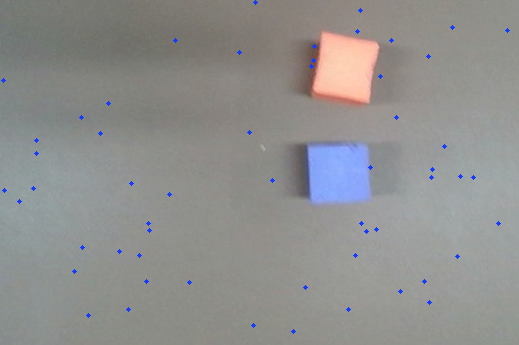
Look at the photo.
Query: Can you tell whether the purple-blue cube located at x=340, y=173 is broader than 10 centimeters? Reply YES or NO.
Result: NO
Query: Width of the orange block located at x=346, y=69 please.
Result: 6.3 centimeters
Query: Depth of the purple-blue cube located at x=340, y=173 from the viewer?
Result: 53.2 centimeters
